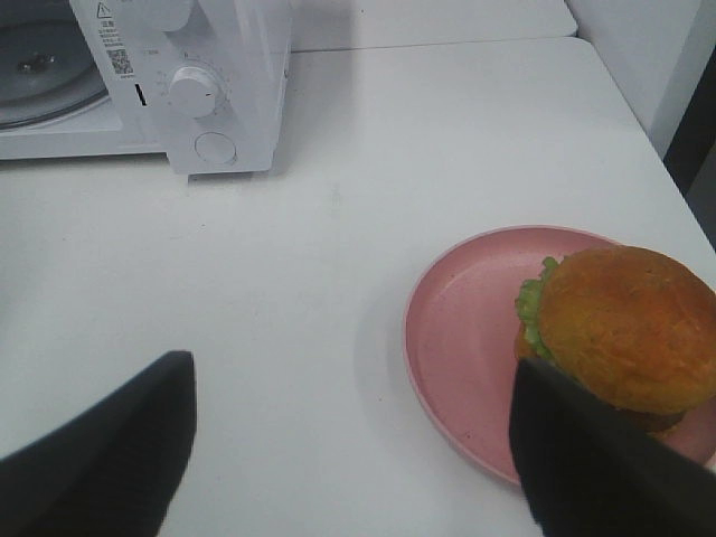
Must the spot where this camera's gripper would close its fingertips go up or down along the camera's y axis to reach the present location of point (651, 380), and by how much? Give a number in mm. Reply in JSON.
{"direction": "down", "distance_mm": 37}

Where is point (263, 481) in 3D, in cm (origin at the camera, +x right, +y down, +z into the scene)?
(-5.9, 14.4, 34.7)

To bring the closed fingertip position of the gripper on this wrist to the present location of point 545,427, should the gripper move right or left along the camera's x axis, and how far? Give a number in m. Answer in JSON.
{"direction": "right", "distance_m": 0.037}

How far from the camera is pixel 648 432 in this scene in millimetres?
84

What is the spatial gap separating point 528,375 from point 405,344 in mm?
257

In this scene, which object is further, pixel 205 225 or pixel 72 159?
pixel 72 159

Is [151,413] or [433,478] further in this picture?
[433,478]

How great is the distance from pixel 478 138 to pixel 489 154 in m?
0.03

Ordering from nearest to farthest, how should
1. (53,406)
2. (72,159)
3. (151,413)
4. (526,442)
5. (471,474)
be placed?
(151,413) < (526,442) < (471,474) < (53,406) < (72,159)

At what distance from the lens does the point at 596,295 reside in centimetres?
31.0

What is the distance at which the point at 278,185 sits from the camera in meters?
0.52

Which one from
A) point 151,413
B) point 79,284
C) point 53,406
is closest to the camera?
point 151,413

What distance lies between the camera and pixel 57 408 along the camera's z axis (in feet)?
1.28

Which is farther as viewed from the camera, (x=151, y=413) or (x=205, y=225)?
(x=205, y=225)

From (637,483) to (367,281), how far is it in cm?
36.5

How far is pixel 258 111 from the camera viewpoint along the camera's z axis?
18.32 inches

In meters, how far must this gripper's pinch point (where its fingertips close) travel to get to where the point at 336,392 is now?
0.27

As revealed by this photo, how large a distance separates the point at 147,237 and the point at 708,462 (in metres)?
0.48

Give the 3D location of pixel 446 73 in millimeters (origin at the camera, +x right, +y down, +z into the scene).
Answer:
(97, -192, 620)

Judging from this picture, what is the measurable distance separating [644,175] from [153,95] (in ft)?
1.39

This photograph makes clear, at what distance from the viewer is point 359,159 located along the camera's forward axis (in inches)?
21.16

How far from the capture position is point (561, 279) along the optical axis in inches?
13.24

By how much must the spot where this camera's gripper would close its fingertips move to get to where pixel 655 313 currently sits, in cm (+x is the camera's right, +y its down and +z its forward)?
(15.1, 0.3, 16.8)

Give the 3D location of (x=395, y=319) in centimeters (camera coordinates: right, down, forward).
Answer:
(2.7, 5.4, 41.8)

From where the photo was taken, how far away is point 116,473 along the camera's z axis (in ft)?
0.27

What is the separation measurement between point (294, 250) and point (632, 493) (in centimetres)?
40.1

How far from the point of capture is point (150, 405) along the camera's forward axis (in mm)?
96
